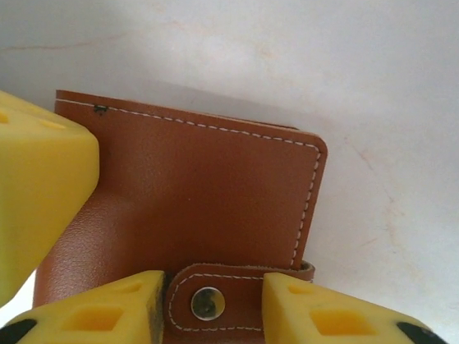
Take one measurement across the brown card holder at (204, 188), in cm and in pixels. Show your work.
Physical size ~ 5.6 cm
Opposite edges: (163, 319), (196, 113)
Apparent size = sqrt((196 - 163)**2 + (319 - 113)**2) = 209 px
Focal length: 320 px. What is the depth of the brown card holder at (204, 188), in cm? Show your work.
Distance from the camera = focal length * physical size / apparent size = 320 * 5.6 / 209 = 8.6 cm
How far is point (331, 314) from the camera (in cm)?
7.0
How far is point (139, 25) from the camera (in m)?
0.096
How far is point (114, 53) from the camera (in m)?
0.097
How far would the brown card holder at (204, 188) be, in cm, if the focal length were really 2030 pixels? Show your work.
Distance from the camera = focal length * physical size / apparent size = 2030 * 5.6 / 209 = 54.4 cm
